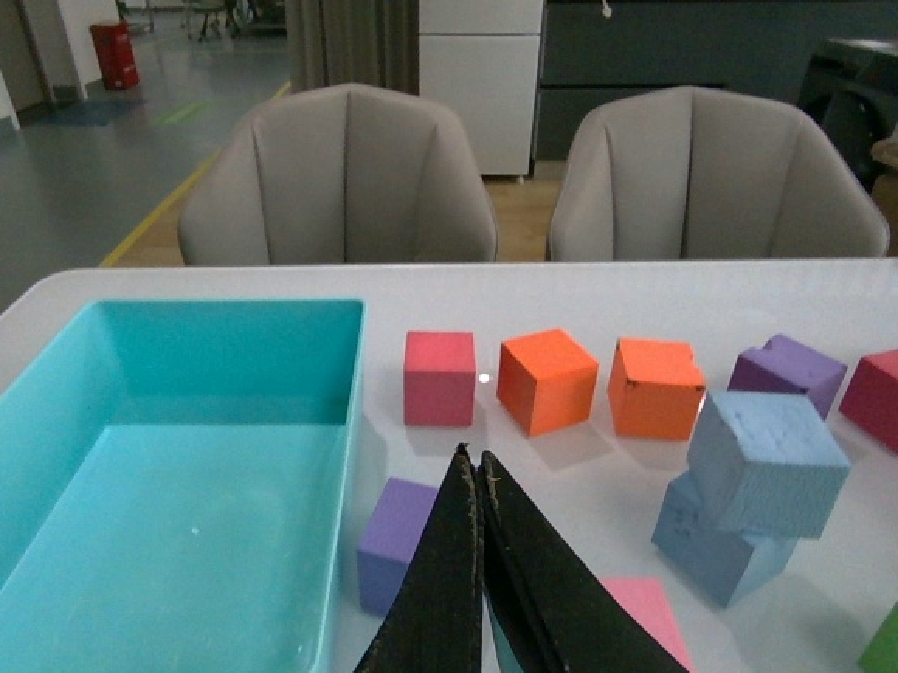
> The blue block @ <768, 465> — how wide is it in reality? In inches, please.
3.5 in
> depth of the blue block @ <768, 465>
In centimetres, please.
32.8 cm
